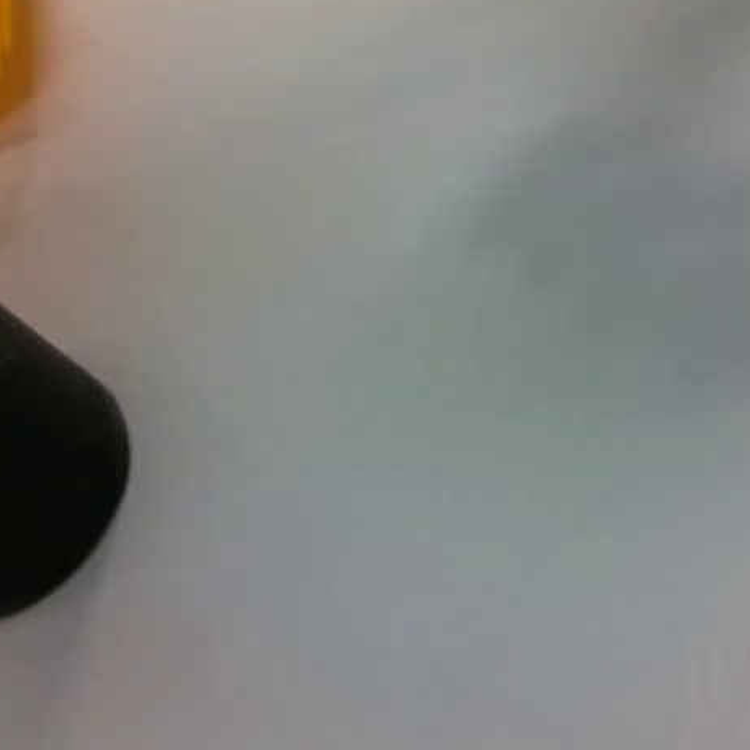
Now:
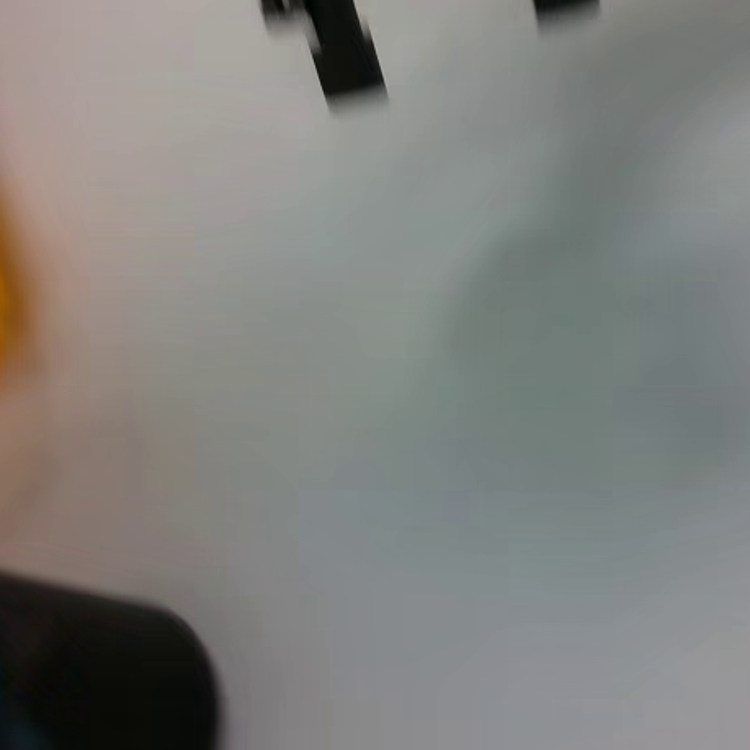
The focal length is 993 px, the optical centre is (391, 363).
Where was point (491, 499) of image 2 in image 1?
[482, 335]
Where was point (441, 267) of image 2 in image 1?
[484, 98]
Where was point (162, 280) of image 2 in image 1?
[183, 80]
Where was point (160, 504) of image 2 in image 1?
[123, 297]
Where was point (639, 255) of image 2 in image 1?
[704, 109]
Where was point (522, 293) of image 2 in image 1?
[565, 133]
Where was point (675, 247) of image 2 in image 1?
[746, 105]
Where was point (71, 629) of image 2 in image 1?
out of view
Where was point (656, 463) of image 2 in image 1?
[676, 319]
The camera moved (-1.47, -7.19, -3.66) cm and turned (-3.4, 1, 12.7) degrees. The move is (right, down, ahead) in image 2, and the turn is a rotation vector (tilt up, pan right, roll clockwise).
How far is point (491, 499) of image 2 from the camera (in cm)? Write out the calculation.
In image 1: (482, 335)
Lens distortion: small
Without the rotation = (482, 335) rotated by (3.4, -1, -12.7) degrees = (450, 259)
Parallax in y = 259 − 499 = -240 px
Pixels from centre = 259 − 363 = -104 px
Depth = (focal length × move down − pixels from centre × move ahead) ÷ parallax = (993 × (-7.19) − (-104) × (-3.66)) ÷ (-240) = (-7139.67 − 380.64) ÷ (-240) = -7520.31 ÷ (-240) = 31.3 cm
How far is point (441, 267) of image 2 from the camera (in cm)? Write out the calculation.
In image 1: (484, 98)
Lens distortion: small
Without the rotation = (484, 98) rotated by (3.4, -1, -12.7) degrees = (400, 22)
Parallax in y = 22 − 267 = -245 px
Pixels from centre = 22 − 363 = -341 px
Depth = (focal length × move down − pixels from centre × move ahead) ÷ parallax = (993 × (-7.19) − (-341) × (-3.66)) ÷ (-245) = (-7139.67 − 1248.06) ÷ (-245) = -8387.73 ÷ (-245) = 34.2 cm
